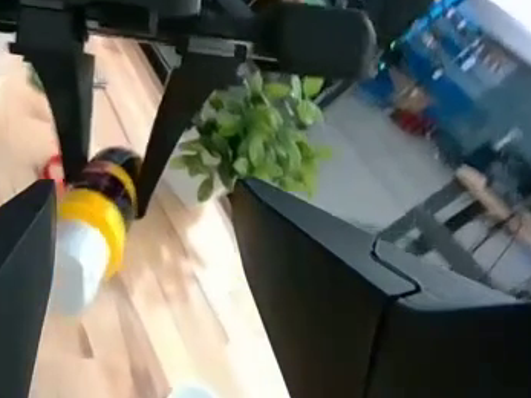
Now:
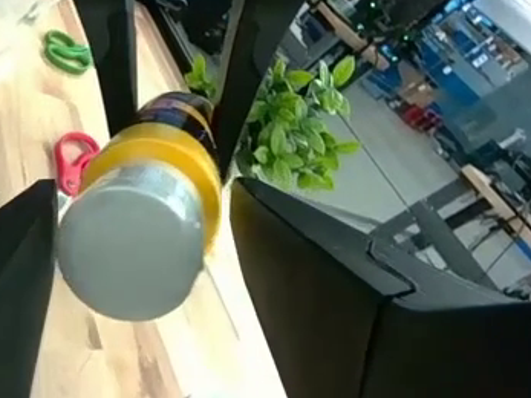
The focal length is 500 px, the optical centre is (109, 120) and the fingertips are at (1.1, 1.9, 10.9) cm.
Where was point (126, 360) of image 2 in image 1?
[118, 366]
